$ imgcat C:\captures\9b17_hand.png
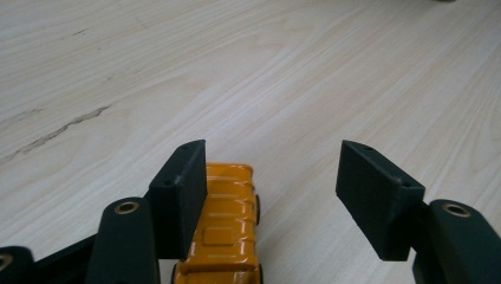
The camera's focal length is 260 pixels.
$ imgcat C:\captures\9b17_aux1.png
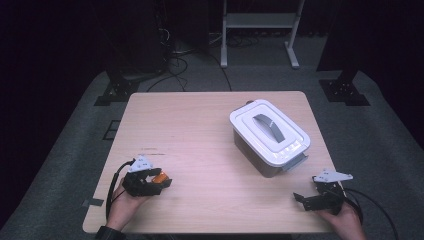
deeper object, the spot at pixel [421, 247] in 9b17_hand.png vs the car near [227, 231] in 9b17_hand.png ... the car near [227, 231] in 9b17_hand.png
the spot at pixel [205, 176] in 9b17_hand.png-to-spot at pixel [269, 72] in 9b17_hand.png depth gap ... 11 cm
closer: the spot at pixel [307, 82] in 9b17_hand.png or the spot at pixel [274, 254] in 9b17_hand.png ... the spot at pixel [274, 254] in 9b17_hand.png
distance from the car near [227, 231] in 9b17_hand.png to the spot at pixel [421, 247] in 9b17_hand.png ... 6 cm
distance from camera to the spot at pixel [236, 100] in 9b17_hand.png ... 18 cm
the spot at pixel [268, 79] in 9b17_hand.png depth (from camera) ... 20 cm
